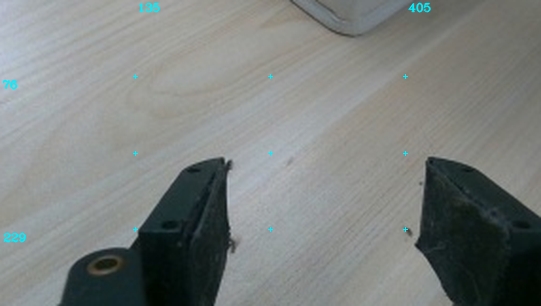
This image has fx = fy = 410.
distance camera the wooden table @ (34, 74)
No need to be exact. 8in
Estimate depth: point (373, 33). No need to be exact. 9in
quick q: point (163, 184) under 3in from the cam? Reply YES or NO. NO
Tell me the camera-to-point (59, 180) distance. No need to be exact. 7in
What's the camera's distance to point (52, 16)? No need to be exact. 8in
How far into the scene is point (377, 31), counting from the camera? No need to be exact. 9in
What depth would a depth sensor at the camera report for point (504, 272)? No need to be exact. 3in
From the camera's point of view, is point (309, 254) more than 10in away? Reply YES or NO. NO
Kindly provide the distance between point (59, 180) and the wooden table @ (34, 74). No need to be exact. 2in
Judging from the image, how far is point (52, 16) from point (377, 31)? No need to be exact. 7in
